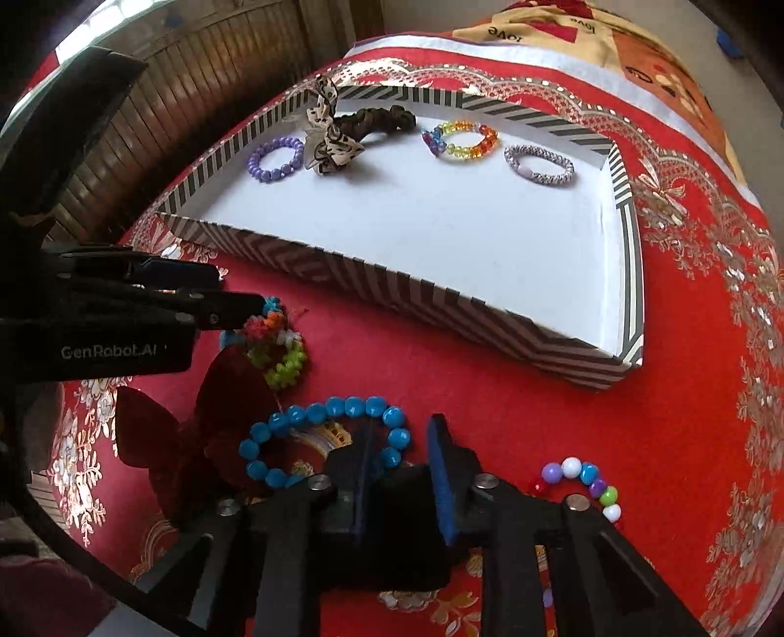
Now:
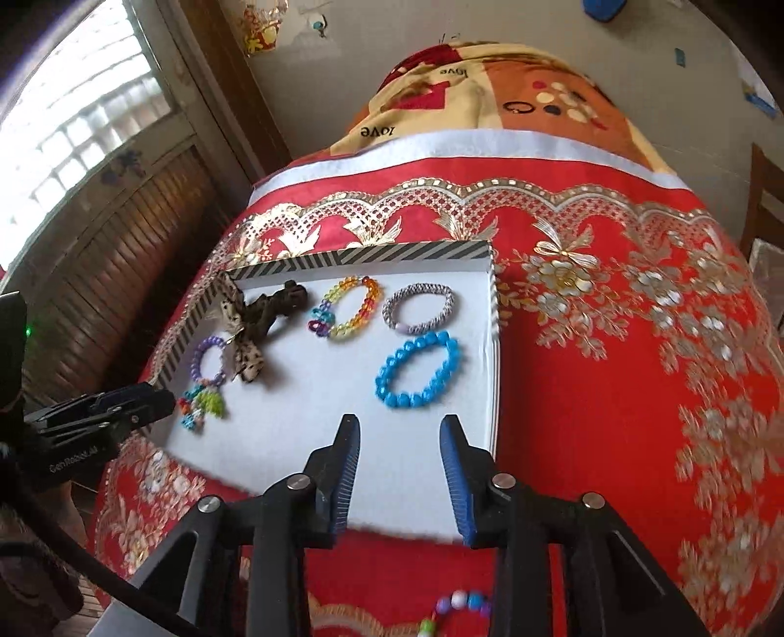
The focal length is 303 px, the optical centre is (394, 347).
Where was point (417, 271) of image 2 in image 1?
[538, 140]
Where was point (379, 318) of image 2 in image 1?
[498, 158]
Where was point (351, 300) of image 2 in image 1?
[466, 137]
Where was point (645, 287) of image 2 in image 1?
[721, 254]
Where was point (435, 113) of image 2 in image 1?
[564, 43]
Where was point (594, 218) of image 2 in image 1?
[688, 182]
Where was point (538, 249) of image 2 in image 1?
[641, 177]
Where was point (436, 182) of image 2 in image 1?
[560, 88]
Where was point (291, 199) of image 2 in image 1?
[402, 57]
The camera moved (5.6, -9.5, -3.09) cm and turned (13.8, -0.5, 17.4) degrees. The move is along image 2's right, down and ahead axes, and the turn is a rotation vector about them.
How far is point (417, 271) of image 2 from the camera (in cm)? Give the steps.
In image 1: (538, 140)
Lens distortion: too large to triangulate
Depth ≈ 28.1 cm
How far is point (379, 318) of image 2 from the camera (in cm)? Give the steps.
In image 1: (498, 158)
Lens distortion: too large to triangulate
Depth ≈ 26.5 cm
